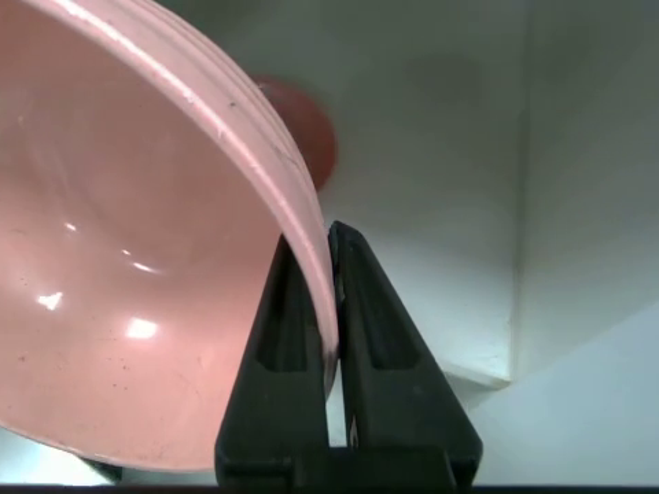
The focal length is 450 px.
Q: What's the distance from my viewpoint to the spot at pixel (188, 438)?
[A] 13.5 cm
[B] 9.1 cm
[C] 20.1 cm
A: A
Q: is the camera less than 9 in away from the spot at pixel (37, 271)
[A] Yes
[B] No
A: A
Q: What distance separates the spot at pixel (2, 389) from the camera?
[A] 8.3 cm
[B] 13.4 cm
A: B
